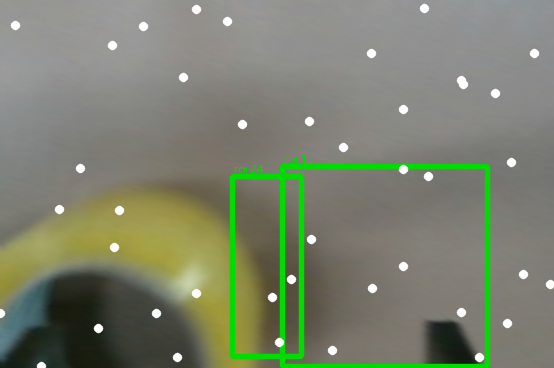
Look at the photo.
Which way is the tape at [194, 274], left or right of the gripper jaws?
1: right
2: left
2: left
